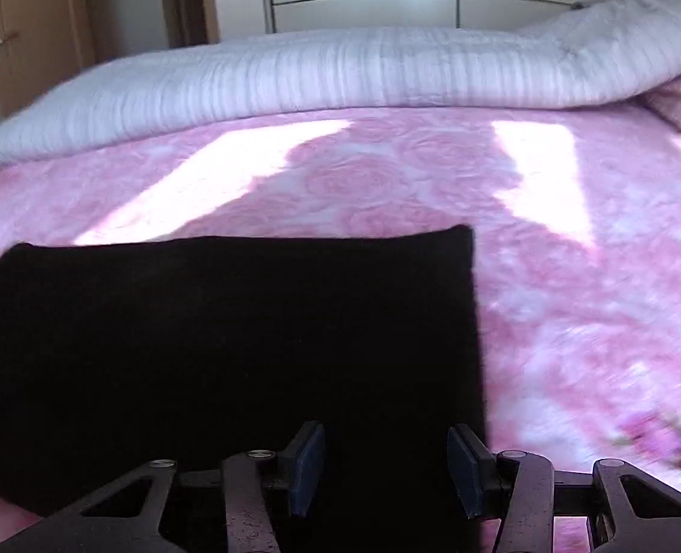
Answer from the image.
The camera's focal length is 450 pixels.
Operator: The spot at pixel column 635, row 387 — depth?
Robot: Estimated at 0.183 m.
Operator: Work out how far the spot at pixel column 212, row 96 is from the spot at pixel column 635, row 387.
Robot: My estimate is 0.782 m.
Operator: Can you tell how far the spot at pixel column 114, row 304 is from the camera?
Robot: Its depth is about 0.283 m.
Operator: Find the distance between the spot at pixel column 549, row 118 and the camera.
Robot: The depth is 0.608 m.
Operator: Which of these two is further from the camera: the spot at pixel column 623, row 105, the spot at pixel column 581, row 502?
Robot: The spot at pixel column 623, row 105.
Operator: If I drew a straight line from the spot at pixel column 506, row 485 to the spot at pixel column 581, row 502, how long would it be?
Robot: About 0.018 m apart.
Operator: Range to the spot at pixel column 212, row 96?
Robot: 0.745 m, roughly.
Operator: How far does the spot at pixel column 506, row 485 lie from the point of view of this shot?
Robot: That's 0.085 m.
